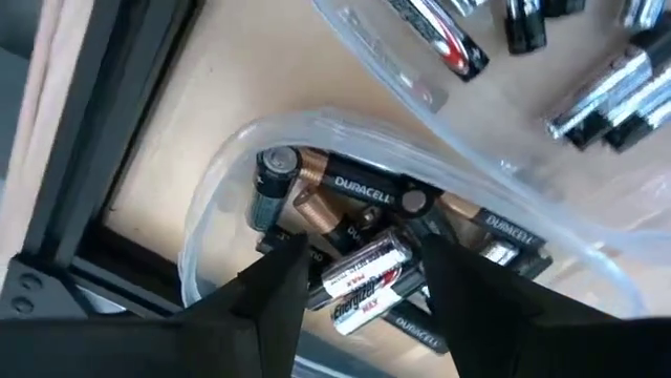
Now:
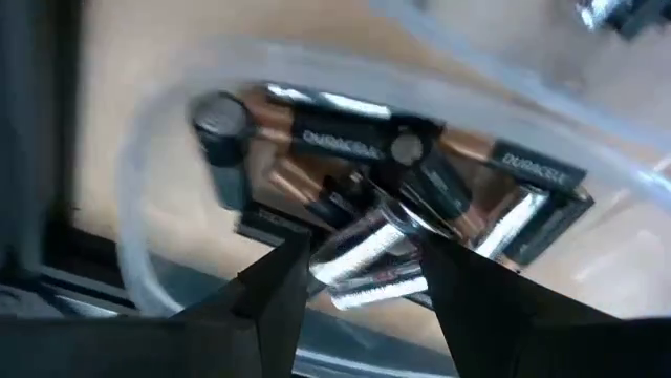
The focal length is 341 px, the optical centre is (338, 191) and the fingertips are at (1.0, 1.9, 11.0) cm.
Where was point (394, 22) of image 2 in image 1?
[412, 115]
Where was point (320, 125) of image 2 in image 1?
[350, 174]
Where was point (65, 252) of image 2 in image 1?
[95, 247]
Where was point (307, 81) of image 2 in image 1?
[352, 150]
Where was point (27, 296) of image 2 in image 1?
[50, 282]
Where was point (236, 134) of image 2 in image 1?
[287, 173]
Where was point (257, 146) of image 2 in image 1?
[297, 184]
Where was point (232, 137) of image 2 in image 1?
[284, 175]
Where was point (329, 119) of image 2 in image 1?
[358, 171]
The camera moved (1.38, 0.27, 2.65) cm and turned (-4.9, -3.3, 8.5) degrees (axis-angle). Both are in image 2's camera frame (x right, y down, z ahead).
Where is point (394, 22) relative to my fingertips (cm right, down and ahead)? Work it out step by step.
In image 1: (412, 115)
Lens distortion: small
Corrected for the turn = (412, 115) rotated by (4.9, 3.3, -8.5) degrees = (420, 70)
Parallax in y = 70 − 22 = 48 px
Pixels from centre = 70 − 191 = -121 px
Depth = (focal length × move down − pixels from centre × move ahead) ÷ parallax = (341 × 0.27 − (-121) × 2.65) ÷ 48 = (92.07 − (-320.65)) ÷ 48 = 412.72 ÷ 48 = 8.6 cm
Right of the camera = (x − centre x) × depth ÷ focal length = (394 − 338) × 8.6 ÷ 341 = 1.4 cm
Down from the camera = (y − centre y) × depth ÷ focal length = (22 − 191) × 8.6 ÷ 341 = -4.3 cm
Offset = (right, down, depth) − fingertips = (1.4, -4.3, 8.6) − (1.0, 1.9, 11.0) = (0.4, -6.2, -2.4) cm
Between the fingers? no
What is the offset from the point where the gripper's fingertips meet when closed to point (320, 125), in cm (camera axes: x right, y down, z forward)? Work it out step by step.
In image 1: (350, 174)
Lens distortion: small
Corrected for the turn = (350, 174) rotated by (4.9, 3.3, -8.5) degrees = (365, 141)
Parallax in x = 365 − 320 = 45 px
Pixels from centre = 365 − 338 = 27 px
Depth = (focal length × move right − pixels from centre × move ahead) ÷ parallax = (341 × 1.38 − 27 × 2.65) ÷ 45 = (470.58 − 71.55) ÷ 45 = 399.03 ÷ 45 = 8.9 cm
Right of the camera = (x − centre x) × depth ÷ focal length = (320 − 338) × 8.9 ÷ 341 = -0.5 cm
Down from the camera = (y − centre y) × depth ÷ focal length = (125 − 191) × 8.9 ÷ 341 = -1.7 cm
Offset = (right, down, depth) − fingertips = (-0.5, -1.7, 8.9) − (1.0, 1.9, 11.0) = (-1.5, -3.6, -2.1) cm
Between the fingers? no
